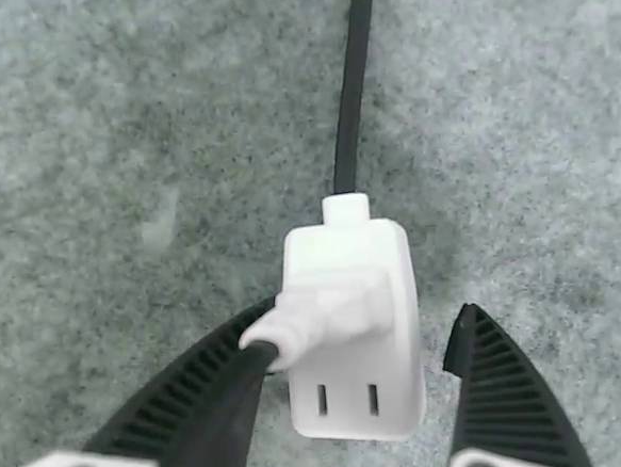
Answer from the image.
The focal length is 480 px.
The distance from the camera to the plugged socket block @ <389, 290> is 108 millimeters.
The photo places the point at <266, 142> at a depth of 132 millimeters.
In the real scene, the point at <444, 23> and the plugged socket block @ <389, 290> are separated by 79 millimeters, point to point.
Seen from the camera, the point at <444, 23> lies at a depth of 135 millimeters.
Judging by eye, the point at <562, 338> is 140 millimeters from the camera.
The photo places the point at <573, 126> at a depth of 138 millimeters.
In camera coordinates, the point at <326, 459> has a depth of 137 millimeters.
